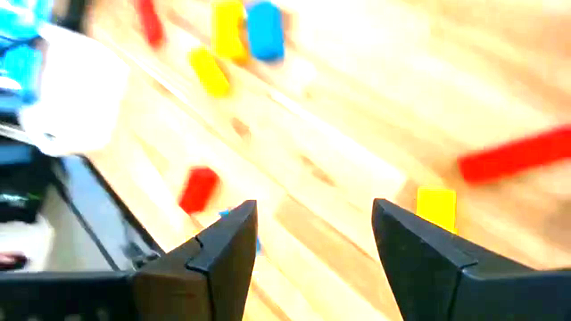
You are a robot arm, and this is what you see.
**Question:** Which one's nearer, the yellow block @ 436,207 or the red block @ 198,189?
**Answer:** The yellow block

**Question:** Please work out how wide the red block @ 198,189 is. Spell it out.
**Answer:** Four centimetres

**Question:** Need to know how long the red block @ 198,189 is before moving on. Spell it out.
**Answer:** Seven centimetres

